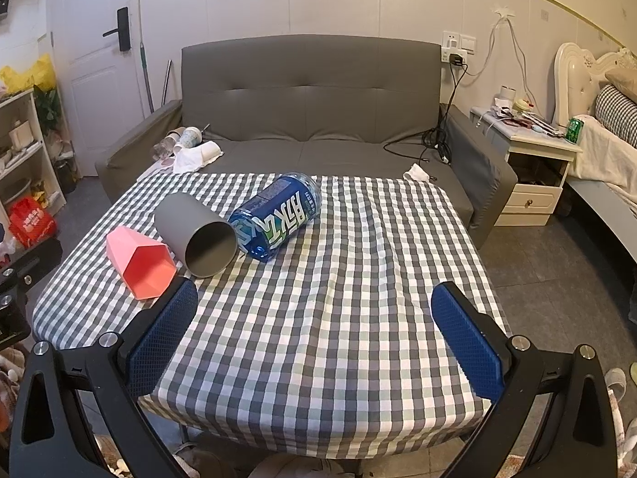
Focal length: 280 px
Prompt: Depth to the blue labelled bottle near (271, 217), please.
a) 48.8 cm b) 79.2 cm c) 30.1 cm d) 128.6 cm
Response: c

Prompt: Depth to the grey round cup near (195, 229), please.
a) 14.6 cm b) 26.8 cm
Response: b

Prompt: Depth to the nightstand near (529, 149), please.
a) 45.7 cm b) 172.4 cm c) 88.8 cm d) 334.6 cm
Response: c

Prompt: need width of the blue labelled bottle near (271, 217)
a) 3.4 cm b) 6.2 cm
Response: b

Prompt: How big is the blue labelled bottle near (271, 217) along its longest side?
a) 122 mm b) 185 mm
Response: a

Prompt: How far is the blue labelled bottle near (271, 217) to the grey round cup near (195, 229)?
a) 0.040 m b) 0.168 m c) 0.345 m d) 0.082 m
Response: d

